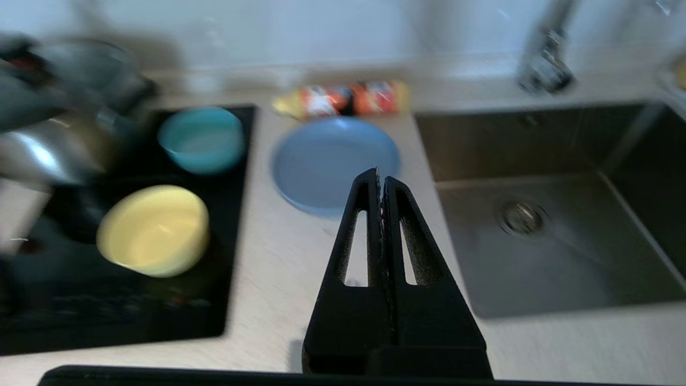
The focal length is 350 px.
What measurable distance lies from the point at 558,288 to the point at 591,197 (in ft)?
0.872

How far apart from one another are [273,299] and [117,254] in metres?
0.205

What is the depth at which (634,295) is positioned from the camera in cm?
66.3

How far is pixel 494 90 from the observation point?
70.8 centimetres

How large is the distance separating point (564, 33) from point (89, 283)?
84.1 centimetres

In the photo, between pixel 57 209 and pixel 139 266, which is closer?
pixel 139 266

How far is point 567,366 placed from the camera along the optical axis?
37.8cm

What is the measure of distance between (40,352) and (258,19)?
56.8 cm

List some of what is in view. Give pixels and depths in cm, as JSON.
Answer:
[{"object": "plate", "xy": [334, 163], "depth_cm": 57.1}]

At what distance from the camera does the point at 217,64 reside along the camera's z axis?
66.7 cm

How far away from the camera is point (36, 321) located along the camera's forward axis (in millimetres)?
415

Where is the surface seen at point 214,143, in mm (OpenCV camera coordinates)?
(-220, -91, 588)

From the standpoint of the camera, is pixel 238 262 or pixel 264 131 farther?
pixel 264 131

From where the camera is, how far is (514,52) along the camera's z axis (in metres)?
0.702

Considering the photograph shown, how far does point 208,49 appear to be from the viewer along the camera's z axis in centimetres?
64.5

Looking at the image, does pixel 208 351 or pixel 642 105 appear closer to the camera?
pixel 208 351

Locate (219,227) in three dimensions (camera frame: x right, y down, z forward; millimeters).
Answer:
(-179, 41, 496)

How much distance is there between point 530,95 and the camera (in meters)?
0.696
